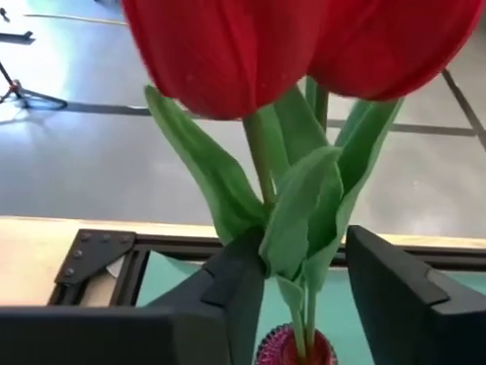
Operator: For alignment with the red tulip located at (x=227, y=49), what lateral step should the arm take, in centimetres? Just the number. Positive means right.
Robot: -2.0
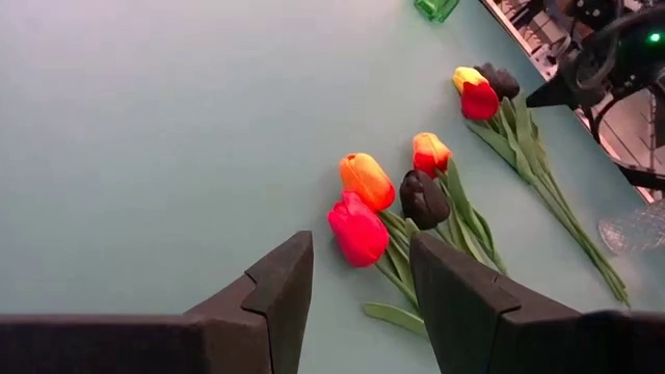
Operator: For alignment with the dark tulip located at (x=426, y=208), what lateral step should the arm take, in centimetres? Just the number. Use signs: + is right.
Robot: +5.8
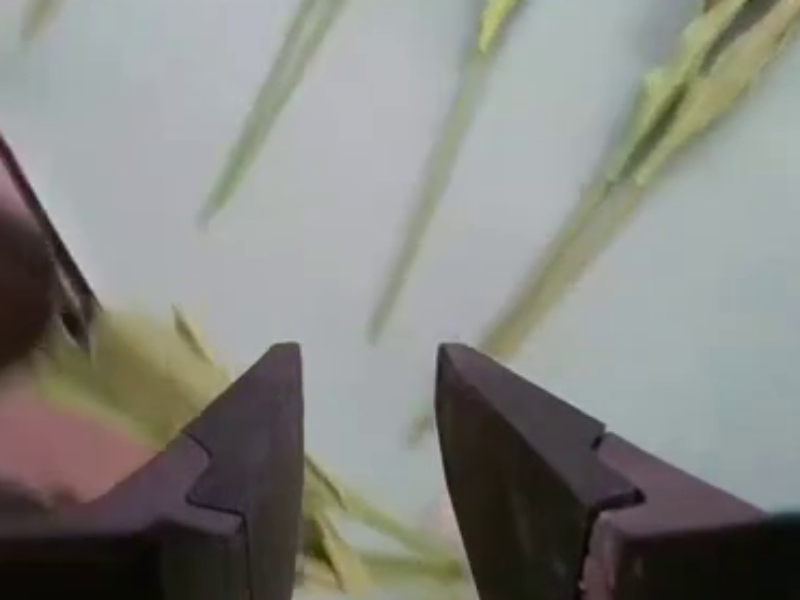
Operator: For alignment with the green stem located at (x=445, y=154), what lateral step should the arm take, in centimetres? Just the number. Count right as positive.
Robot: +6.5
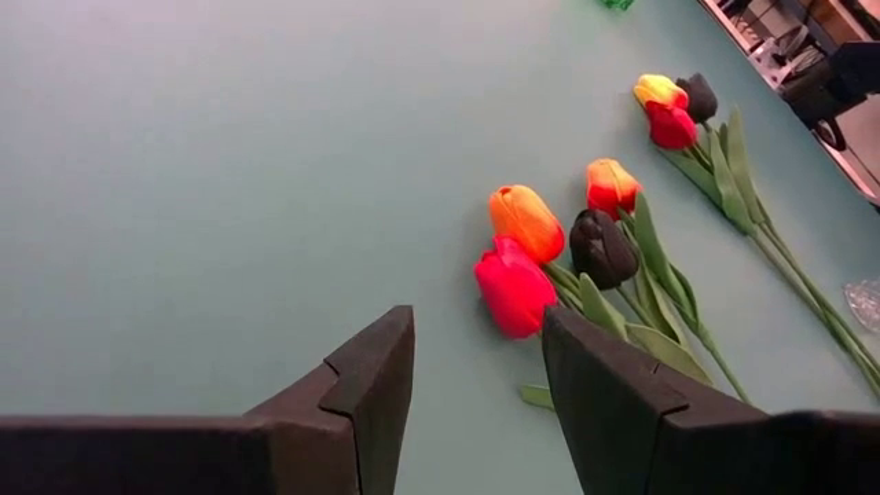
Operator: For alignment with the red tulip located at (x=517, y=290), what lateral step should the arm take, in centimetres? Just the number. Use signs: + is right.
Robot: +2.4
